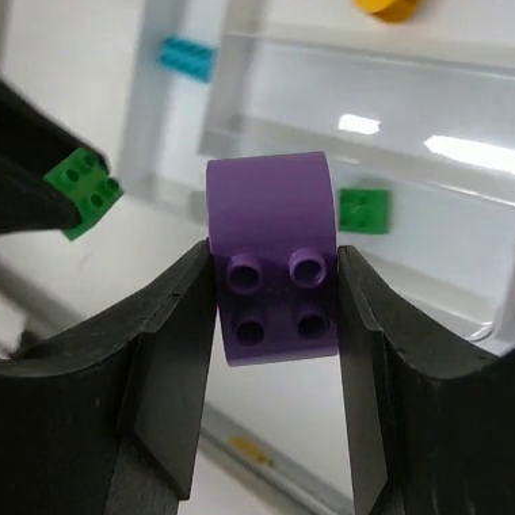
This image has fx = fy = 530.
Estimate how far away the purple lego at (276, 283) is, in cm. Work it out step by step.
True span ≈ 5.4 cm
Edge pixels: (265, 157), (284, 360)
Span in pixels = √((284 − 265)² + (360 − 157)²) = 204 px
Depth = focal length × true span / span in pixels = 530 × 5.4 / 204 = 14.0 cm
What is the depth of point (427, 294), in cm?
36.2
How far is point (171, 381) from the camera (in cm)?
9.2
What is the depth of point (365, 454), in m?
0.081
